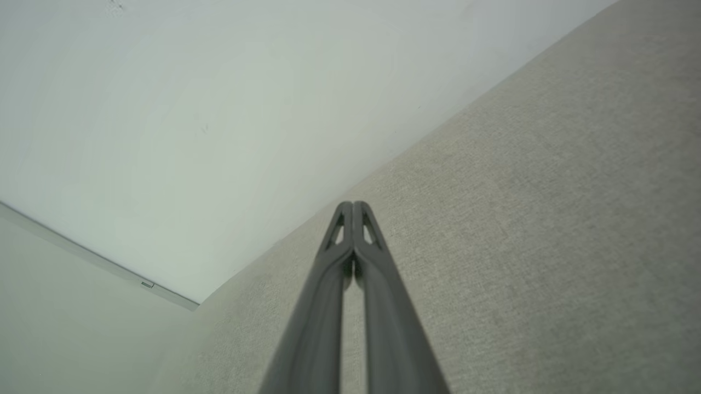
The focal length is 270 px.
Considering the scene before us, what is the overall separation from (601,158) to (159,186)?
2.714 ft

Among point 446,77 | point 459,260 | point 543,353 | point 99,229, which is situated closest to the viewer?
point 543,353

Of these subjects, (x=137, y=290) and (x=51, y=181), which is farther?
(x=137, y=290)

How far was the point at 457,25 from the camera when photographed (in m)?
0.468

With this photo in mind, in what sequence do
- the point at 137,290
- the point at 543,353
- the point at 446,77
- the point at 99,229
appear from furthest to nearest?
1. the point at 137,290
2. the point at 99,229
3. the point at 446,77
4. the point at 543,353

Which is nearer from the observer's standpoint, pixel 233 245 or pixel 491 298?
pixel 491 298

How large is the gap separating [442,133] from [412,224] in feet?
0.505

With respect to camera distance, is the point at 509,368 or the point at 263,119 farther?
the point at 263,119

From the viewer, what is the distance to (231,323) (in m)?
0.427

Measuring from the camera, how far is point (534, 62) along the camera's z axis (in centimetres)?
32.1

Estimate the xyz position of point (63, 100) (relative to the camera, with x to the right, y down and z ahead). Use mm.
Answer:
(-628, -206, 559)

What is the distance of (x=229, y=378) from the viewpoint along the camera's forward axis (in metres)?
0.325

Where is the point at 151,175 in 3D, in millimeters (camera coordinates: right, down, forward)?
(-489, -48, 658)

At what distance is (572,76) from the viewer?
25.7 cm

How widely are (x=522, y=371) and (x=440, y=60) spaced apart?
1.661 feet

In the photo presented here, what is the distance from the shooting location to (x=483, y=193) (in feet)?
0.777

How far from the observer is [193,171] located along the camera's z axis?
2.130 feet

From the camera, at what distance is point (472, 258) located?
0.664ft

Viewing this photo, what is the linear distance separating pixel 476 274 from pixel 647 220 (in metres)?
0.101

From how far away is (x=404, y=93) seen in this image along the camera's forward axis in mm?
536

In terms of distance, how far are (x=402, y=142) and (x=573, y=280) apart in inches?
18.55

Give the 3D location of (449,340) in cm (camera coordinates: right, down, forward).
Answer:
(6.8, 9.7, 17.8)

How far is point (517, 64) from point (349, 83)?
0.318 metres
